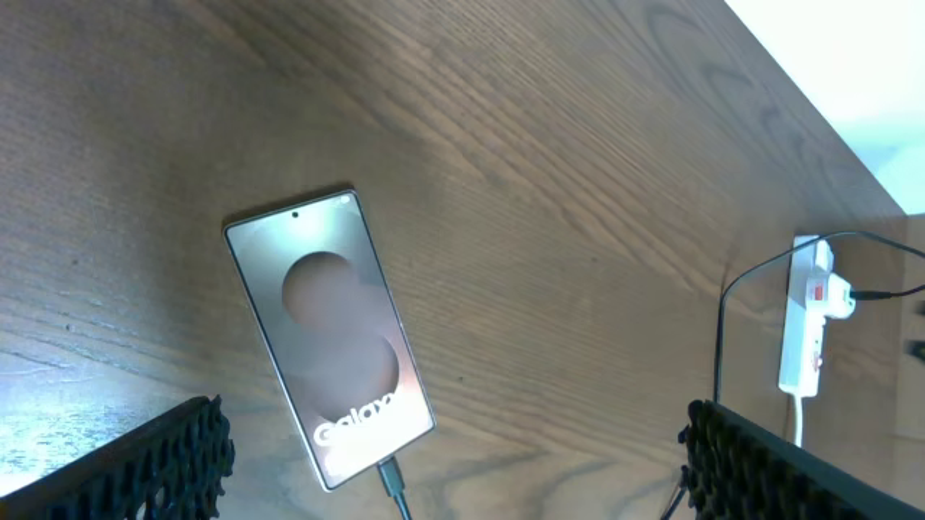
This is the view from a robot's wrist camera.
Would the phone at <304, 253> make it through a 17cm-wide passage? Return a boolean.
True

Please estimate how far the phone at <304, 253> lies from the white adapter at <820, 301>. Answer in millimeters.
601

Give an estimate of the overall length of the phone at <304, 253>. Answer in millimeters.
160

